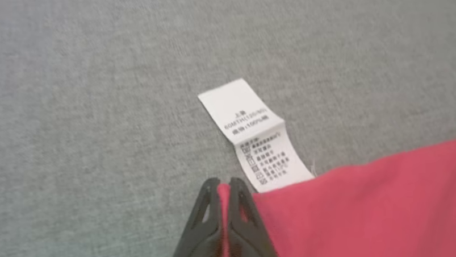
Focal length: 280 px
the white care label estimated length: 5.8 centimeters
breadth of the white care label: 2.8 centimeters
